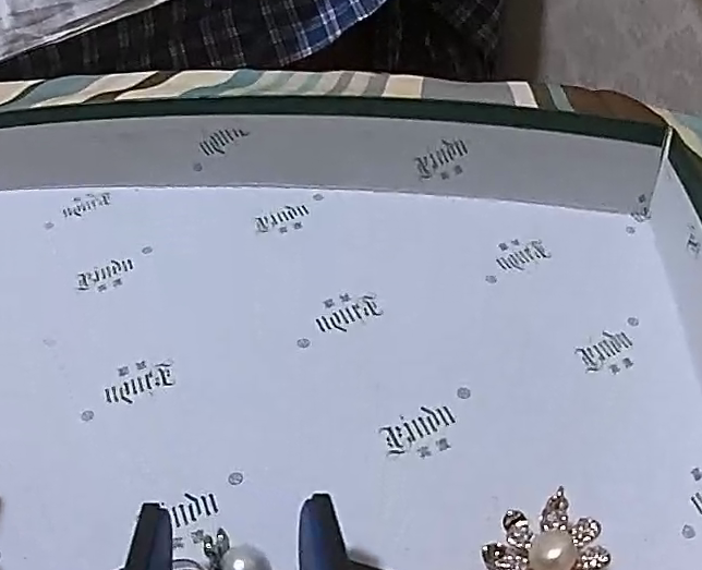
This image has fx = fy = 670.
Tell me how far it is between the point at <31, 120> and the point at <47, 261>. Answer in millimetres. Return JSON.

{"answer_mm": 57}

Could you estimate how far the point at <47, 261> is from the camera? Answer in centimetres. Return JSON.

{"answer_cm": 20.4}

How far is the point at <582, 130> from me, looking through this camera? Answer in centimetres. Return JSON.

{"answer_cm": 20.4}

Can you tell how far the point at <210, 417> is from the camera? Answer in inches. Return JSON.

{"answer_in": 6.2}

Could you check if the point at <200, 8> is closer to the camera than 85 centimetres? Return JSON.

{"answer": true}

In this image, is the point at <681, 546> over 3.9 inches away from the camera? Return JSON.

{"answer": true}

